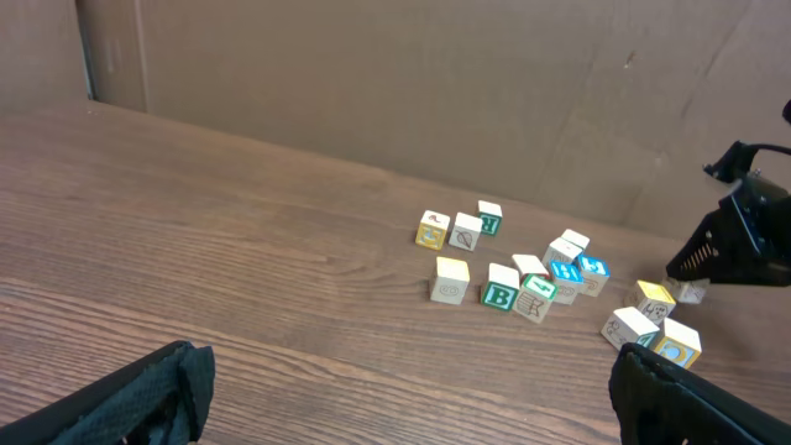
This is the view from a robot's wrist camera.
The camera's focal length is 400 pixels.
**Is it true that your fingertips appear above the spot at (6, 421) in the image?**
Yes

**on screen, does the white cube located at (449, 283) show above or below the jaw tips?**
Above

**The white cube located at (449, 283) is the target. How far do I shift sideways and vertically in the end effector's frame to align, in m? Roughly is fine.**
Right: 0.05 m, down: 0.14 m

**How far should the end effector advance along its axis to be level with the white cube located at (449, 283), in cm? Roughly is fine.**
24 cm

